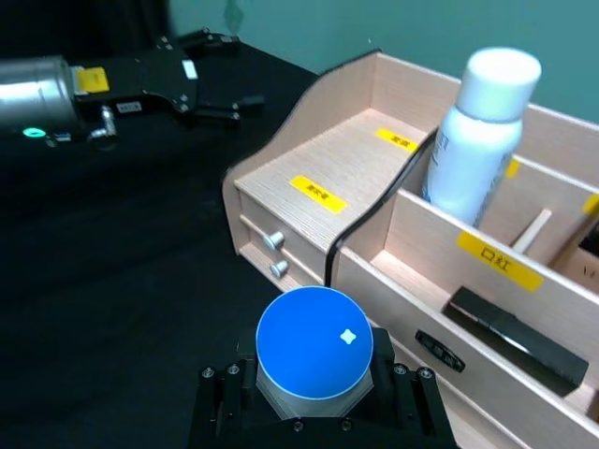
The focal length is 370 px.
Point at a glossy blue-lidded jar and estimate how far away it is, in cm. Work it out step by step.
Pixel: (314, 344)
Endpoints: (256, 354), (373, 351)
Size in the image = √((373 − 256)² + (354 − 351)²) = 117 px
Real size ≈ 4.6 cm
Depth = focal length × real size / size in the image = 370 × 4.6 / 117 = 14.5 cm
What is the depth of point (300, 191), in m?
0.282
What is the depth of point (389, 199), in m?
0.246
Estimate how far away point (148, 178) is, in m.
0.431
